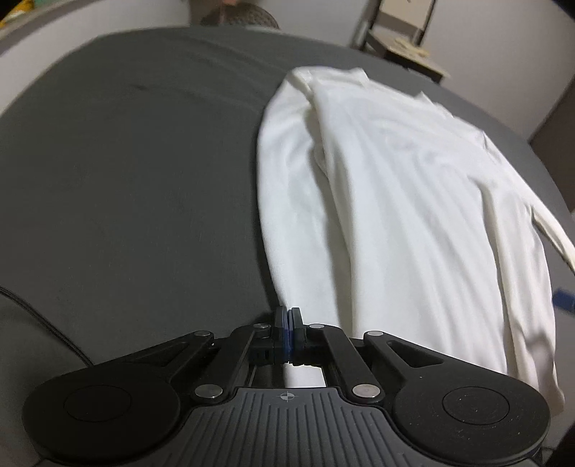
Determine whether the chair at (403, 36) is positioned farther from the camera than pixel (371, 193). Yes or no?
Yes

Depth reading at the white long-sleeved shirt at (413, 201) (mm)?
Around 247 millimetres

If you measured straight from pixel (414, 29) to the white long-sleeved shirt at (413, 201) with a ruler, what would you get (mm)?
Around 1704 millimetres

Distance of the chair at (403, 36) relative to pixel (366, 266) (mm)?
Around 1782 millimetres

